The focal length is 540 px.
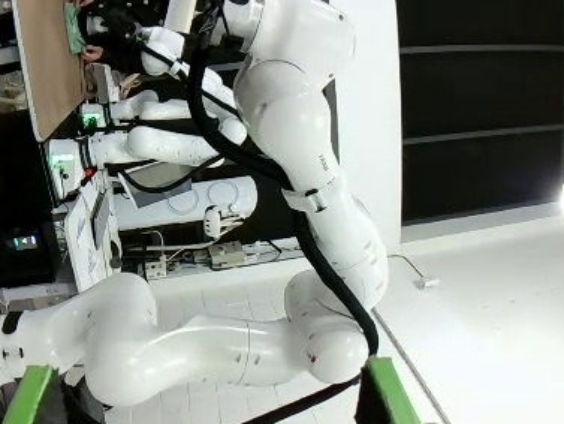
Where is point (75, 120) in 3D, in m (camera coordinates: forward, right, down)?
(2.382, -0.956, -0.433)

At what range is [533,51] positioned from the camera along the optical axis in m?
5.180

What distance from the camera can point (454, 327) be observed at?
4176mm

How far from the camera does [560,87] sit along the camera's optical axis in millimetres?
5405

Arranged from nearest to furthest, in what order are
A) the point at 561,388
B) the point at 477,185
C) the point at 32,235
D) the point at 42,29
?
the point at 42,29
the point at 32,235
the point at 561,388
the point at 477,185

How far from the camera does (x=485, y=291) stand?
458.4 cm

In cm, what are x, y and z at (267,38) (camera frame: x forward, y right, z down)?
(59.9, -1.4, -19.8)

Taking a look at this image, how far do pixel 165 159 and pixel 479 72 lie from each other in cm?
420.5

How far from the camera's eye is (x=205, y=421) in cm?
324.9

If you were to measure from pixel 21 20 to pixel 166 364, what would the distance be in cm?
134.4

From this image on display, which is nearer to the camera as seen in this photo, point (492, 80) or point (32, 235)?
point (32, 235)

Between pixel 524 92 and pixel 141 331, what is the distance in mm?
5569

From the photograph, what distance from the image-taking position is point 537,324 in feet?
13.387

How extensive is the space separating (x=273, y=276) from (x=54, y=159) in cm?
330.4

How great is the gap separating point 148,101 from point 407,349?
263.6cm

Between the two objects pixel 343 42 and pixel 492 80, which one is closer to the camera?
pixel 343 42

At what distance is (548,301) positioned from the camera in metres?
4.337

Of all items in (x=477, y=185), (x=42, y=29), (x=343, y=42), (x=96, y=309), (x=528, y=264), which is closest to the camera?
(x=343, y=42)

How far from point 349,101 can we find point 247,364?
4241mm

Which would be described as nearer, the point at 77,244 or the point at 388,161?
the point at 77,244

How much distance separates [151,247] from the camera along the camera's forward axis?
489.1 centimetres

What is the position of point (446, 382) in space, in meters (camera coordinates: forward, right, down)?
(3.598, 1.187, 1.187)

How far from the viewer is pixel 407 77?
4983 millimetres
